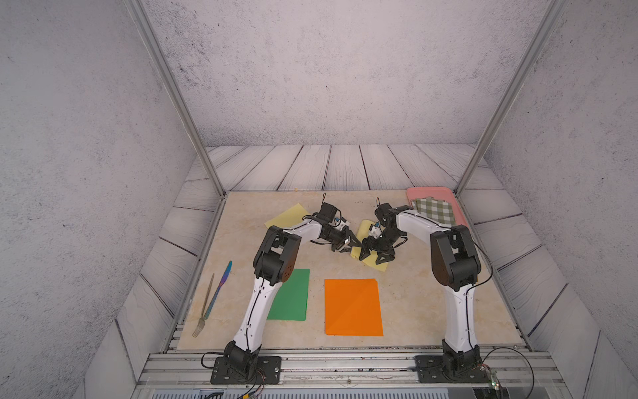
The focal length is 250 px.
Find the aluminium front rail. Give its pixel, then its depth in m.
(309, 374), 0.741 m
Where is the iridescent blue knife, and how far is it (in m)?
(225, 276), 0.951 m
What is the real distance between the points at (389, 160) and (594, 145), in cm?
64.1
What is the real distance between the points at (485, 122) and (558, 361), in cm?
84.1
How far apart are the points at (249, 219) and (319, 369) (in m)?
0.67
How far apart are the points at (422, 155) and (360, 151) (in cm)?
27.8
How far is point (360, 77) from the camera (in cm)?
87.7
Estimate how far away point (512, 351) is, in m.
0.78
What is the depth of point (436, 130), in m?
1.03
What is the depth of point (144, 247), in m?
0.75
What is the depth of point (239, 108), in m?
0.96
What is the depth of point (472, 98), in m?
0.93
